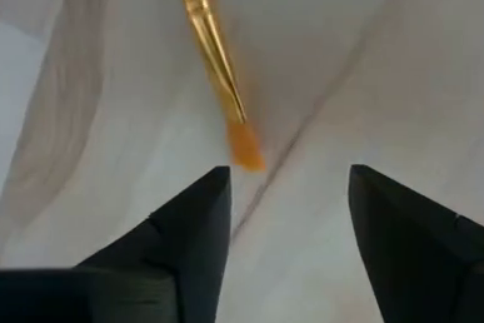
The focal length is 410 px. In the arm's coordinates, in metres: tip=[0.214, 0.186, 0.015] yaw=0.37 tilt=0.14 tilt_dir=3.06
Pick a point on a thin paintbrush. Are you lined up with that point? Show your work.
Thin paintbrush: at (247, 152)
Going straight down, the gripper lands at: (302, 153)
Error right in the picture ≈ -0.018 m
Error up in the picture ≈ 0.001 m
Picture right, in the arm's axes = (cos(yaw), sin(yaw)) = (cos(0.37), sin(0.37)) = (0.932, 0.362)
Picture up, in the arm's axes = (-sin(yaw), cos(yaw)) = (-0.362, 0.932)
Move = error right · picture right + error up · picture up = -0.018 · (0.932, 0.362) + 0.001 · (-0.362, 0.932) = (-0.017, -0.006) m
Target = tip + move = (0.214, 0.186) + (-0.017, -0.006) = (0.197, 0.180) m
Length of the move = √((-0.017)² + (-0.006)²) = 0.018 m
Lined up (within 0.02 m)? 0.018 < 0.02, so yes
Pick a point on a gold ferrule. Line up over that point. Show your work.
Gold ferrule: at (203, 18)
Going straight down, the gripper lands at: (302, 153)
Error right in the picture ≈ -0.031 m
Error up in the picture ≈ 0.042 m
Picture right, in the arm's axes = (cos(yaw), sin(yaw)) = (cos(0.37), sin(0.37)) = (0.932, 0.362)
Picture up, in the arm's axes = (-sin(yaw), cos(yaw)) = (-0.362, 0.932)
Move = error right · picture right + error up · picture up = -0.031 · (0.932, 0.362) + 0.042 · (-0.362, 0.932) = (-0.044, 0.028) m
Target = tip + move = (0.214, 0.186) + (-0.044, 0.028) = (0.170, 0.214) m
Length of the move = √((-0.044)² + 0.028²) = 0.052 m
Lined up before the move (within 0.02 m)? 0.052 ≥ 0.02, so no
